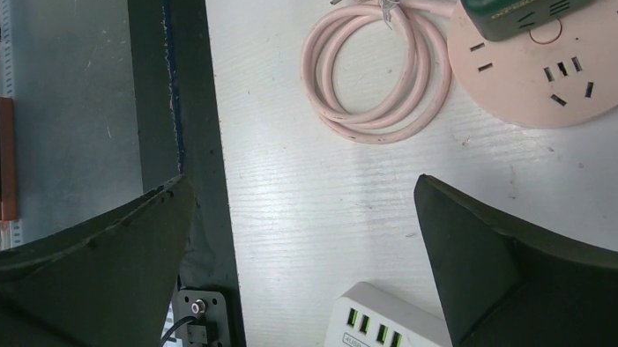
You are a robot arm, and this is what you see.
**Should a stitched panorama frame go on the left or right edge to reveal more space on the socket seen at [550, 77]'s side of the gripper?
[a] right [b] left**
[a]

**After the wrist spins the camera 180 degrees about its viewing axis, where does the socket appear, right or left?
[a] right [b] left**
[b]

